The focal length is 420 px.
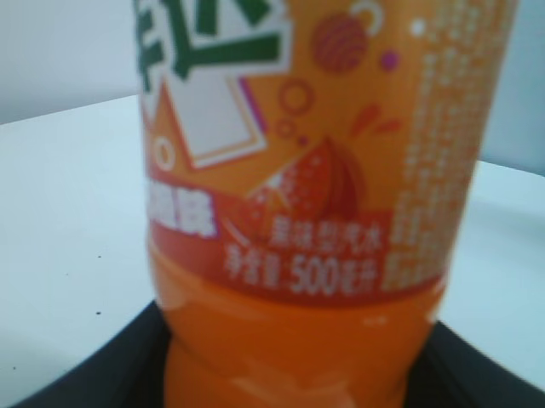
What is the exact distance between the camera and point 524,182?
527 millimetres

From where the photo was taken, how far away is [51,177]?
0.376 meters

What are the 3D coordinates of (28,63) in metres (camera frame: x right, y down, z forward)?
(-0.312, -0.164, 0.534)

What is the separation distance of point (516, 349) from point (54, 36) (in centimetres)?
60.1

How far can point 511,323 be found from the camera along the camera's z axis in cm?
28.7

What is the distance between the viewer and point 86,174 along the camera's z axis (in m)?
0.393

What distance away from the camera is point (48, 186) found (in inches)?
14.18

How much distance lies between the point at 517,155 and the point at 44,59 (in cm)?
62.0

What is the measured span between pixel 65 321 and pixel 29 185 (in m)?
0.168

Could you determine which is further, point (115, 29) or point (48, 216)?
point (115, 29)

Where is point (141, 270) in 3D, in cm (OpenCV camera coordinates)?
(-9.1, 5.4, 28.7)

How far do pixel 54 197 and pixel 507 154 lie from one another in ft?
1.714

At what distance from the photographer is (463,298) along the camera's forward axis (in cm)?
30.2

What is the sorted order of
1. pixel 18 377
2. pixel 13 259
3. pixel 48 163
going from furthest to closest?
pixel 48 163 → pixel 13 259 → pixel 18 377

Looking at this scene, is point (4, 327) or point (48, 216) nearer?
point (4, 327)

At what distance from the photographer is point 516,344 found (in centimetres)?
26.9

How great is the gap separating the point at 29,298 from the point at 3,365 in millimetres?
49

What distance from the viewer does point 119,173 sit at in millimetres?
406

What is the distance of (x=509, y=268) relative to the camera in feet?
1.142

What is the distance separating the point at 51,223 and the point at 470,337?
0.994ft

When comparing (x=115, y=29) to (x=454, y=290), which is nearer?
(x=454, y=290)

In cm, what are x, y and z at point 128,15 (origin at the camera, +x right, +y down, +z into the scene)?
(-21.5, -25.8, 61.5)

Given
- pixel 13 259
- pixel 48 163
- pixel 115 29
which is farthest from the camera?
pixel 115 29
